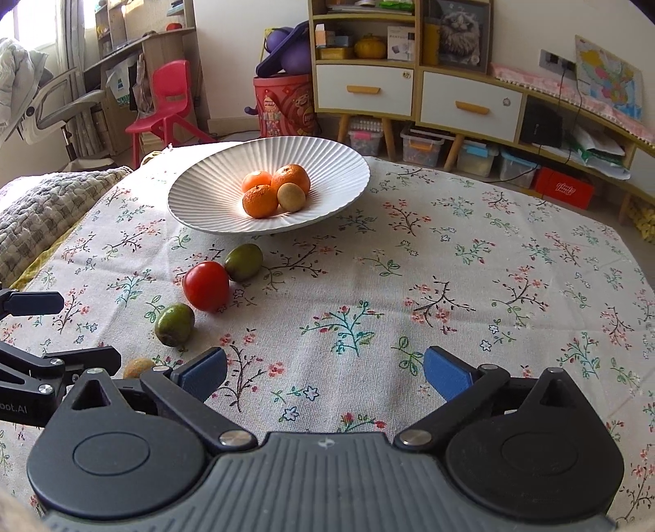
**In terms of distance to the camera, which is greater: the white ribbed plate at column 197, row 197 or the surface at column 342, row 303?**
the white ribbed plate at column 197, row 197

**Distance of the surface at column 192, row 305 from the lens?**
215 mm

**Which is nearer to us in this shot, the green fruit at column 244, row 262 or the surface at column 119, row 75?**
the green fruit at column 244, row 262

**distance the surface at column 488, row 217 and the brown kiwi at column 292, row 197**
222 mm

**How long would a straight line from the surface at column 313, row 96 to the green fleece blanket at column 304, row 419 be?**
The camera can't see the green fleece blanket from here.

